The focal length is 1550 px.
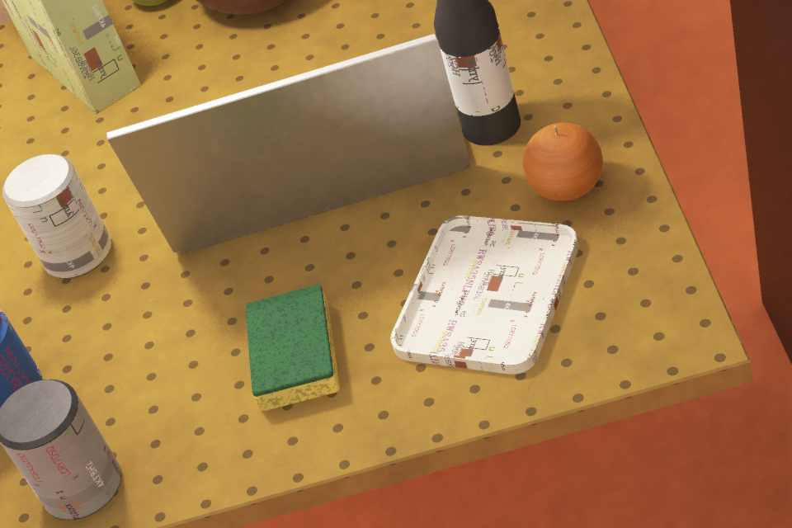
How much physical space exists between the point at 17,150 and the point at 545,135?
2.093ft

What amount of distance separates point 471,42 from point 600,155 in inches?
6.38

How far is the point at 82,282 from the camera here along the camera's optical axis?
1.560m

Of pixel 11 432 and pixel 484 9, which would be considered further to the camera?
pixel 484 9

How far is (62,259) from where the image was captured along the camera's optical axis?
1.543 meters

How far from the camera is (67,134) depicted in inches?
68.51

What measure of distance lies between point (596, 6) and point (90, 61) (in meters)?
1.676

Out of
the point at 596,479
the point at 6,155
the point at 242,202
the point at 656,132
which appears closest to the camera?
the point at 242,202

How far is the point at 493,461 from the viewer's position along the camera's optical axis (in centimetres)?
244.0

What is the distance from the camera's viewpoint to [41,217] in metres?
1.502

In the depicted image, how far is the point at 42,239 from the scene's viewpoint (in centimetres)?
152.5

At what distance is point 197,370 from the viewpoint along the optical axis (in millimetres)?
1437

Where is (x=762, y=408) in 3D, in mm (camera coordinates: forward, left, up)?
(2388, -565, -223)

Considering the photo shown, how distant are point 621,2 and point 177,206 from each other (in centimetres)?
187.2

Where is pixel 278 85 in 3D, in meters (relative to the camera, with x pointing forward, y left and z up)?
(1.382, 0.105, 0.159)

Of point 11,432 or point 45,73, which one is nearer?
point 11,432

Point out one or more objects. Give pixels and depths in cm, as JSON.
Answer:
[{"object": "can", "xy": [58, 449], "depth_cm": 128.1}, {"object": "laptop", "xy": [296, 146], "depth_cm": 145.3}]

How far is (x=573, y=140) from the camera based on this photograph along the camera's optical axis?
4.699ft
